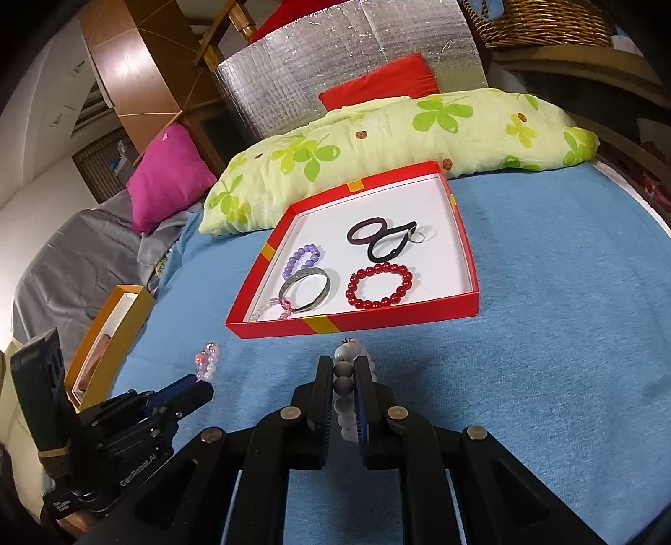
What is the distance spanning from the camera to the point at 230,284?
404mm

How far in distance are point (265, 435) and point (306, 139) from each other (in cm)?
48.1

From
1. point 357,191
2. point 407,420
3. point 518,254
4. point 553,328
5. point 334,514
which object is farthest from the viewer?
point 357,191

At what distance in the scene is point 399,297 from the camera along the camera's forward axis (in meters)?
0.229

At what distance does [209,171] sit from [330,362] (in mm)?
895

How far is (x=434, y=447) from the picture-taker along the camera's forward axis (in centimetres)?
6.1

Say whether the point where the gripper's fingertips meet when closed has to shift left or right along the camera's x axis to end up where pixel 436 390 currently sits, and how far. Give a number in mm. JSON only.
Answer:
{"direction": "right", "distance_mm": 68}

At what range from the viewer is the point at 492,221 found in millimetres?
258

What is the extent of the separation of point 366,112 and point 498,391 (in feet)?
1.567

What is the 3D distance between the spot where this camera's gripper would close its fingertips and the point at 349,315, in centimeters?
8.7

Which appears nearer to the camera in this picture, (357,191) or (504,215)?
(504,215)

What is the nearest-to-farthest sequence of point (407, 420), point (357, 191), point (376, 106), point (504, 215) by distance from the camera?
point (407, 420) → point (504, 215) → point (357, 191) → point (376, 106)

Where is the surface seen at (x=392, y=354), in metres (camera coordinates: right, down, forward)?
(0.042, 0.047, 0.202)

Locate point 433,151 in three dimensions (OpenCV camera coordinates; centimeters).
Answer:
(14.0, -21.4, 32.3)

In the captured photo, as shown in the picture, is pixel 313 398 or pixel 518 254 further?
pixel 518 254

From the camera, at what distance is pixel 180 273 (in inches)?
22.98

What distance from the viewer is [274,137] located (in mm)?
587

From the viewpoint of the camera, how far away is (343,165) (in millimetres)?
381

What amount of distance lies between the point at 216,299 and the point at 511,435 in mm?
423

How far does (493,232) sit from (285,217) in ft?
1.074

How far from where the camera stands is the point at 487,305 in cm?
19.4

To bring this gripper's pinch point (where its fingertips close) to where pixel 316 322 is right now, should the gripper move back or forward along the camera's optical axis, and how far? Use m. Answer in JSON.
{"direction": "forward", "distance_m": 0.103}

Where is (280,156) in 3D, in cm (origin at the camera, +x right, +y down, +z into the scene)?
(-11.2, -26.4, 42.8)

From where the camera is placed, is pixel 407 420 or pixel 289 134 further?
pixel 289 134

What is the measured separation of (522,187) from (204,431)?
1.395 ft

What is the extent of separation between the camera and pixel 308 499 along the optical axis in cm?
14.4

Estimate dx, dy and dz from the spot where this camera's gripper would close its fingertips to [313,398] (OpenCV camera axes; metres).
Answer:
(-0.011, 0.002, -0.039)
